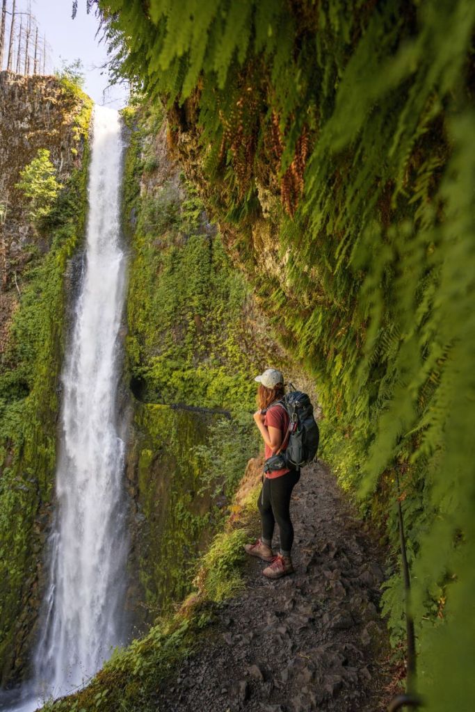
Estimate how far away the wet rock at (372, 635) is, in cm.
309.6
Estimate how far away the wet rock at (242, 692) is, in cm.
288.5
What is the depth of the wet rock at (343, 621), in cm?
326.6
